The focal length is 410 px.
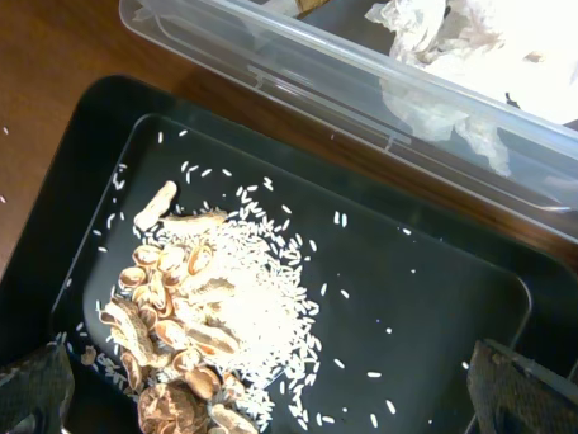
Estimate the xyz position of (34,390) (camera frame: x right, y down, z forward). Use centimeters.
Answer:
(-5.0, 3.4, 7.9)

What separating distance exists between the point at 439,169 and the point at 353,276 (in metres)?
0.070

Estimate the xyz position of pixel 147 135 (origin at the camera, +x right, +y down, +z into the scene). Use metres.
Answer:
(-0.092, -0.053, 0.264)

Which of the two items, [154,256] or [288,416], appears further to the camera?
[154,256]

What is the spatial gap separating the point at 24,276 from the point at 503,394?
0.265 metres

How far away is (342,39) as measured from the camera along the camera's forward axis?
0.132m

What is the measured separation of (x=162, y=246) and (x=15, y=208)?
0.132 metres

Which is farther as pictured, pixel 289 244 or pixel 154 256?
pixel 154 256

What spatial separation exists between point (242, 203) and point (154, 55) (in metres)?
0.123

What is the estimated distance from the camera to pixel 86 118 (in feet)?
0.781

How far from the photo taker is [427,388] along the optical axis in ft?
0.670

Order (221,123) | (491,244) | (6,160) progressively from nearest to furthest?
(491,244) < (221,123) < (6,160)

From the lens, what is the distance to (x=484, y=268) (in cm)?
20.3

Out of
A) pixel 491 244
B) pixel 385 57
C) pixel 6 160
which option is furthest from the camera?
pixel 6 160

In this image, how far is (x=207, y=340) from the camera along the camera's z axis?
0.232m

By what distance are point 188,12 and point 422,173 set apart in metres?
0.158

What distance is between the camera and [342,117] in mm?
230

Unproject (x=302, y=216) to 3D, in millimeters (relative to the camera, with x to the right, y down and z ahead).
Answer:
(7, 0, 230)

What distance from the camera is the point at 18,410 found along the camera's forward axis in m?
0.073

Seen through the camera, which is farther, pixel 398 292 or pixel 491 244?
pixel 398 292

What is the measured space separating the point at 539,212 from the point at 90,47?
0.988 ft

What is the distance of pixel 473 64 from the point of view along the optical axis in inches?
7.44

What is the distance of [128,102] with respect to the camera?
0.248 meters
